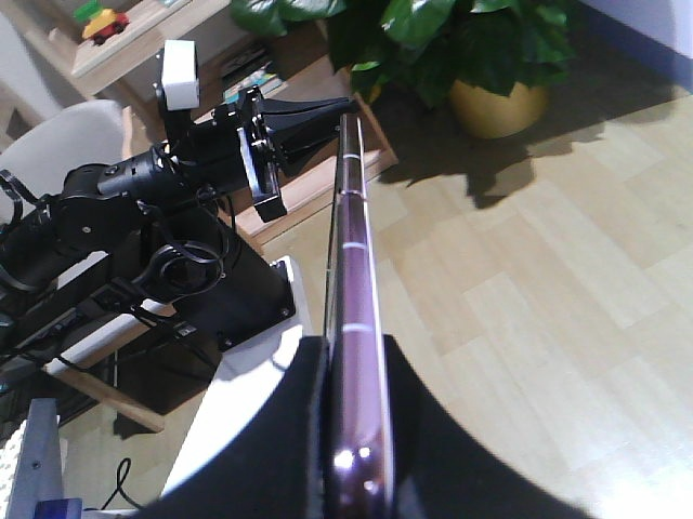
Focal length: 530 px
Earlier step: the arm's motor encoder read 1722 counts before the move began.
Q1. Could you tell me how far apart the spot at pixel <649, 463> and the point at pixel <353, 271> really are in centimetres?
A1. 113.7 cm.

Q2. Of the spot at pixel <649, 463> and the point at pixel <353, 271>, which has the smaller depth?
A2. The point at pixel <353, 271>.

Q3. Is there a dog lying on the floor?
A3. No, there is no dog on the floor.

Q4. Compute the depth of the spot at pixel <339, 108> in camera coordinates. Use centimetres.
A4. 42.3 cm.

Q5. How far is the potted plant at pixel <487, 66> located from the spot at pixel <28, 433> in centimetres?
A5. 118.4 cm.

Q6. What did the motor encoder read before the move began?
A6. 1722 counts

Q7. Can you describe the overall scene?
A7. This is an indoor space with a light wood-look floor and a leafy green plant in a yellowish pot. A black robot arm with white parts reaches in from the left, near some wooden furniture. A long, shiny purple object runs up the middle of the view.

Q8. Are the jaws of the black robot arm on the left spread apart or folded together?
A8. The jaws look folded together.

